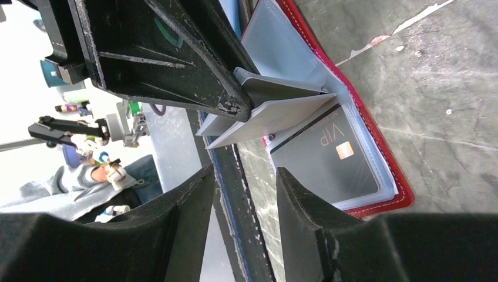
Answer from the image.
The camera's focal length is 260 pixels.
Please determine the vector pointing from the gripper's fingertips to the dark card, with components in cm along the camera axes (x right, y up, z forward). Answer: (5.0, 0.9, 1.7)
